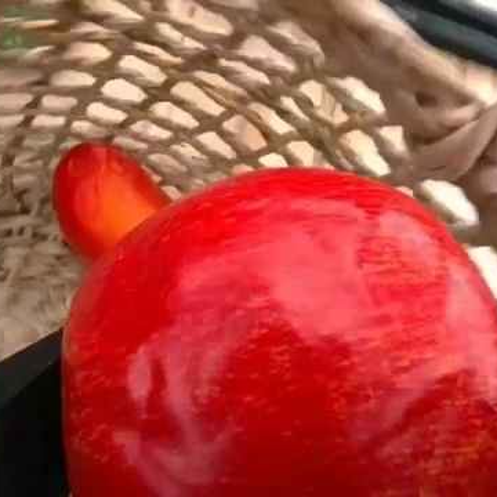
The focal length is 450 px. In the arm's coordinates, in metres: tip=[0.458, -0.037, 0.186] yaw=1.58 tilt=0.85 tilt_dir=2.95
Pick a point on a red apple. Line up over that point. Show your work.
Red apple: at (294, 332)
Spot straight below the gripper: (263, 326)
Offset right in the image ≈ -0.010 m, after correcting for the viewing angle (in raw pixels, the point is right of the landing spot)
Offset up in the image ≈ -0.015 m
Image right, in the arm's axes = (cos(yaw), sin(yaw)) = (cos(1.58), sin(1.58)) = (-0.009, 1.000)
Image up, in the arm's axes = (-sin(yaw), cos(yaw)) = (-1.000, -0.009)
Move = offset right * image right + offset up * image up = -0.010 * (-0.009, 1.000) + (-0.015) * (-1.000, -0.009) = (0.015, -0.010) m
New position = tip + move = (0.458, -0.037) + (0.015, -0.010) = (0.473, -0.047) m
Distance to move = sqrt(0.015^2 + (-0.010)^2) = 0.018 m
Lined up already (within 0.02 m)? 0.018 < 0.02, so yes
